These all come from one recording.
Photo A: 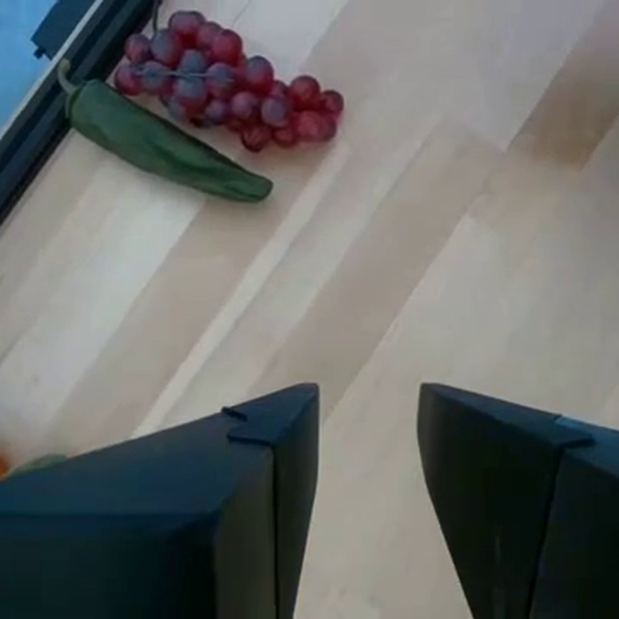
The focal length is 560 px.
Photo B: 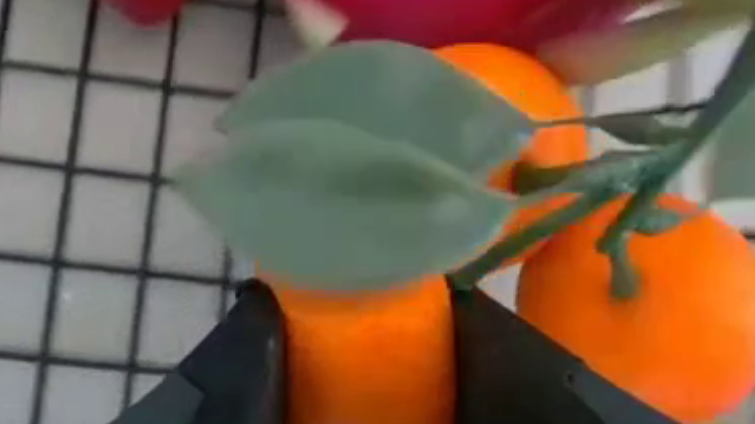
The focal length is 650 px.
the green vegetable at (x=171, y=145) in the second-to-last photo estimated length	13.4 centimeters
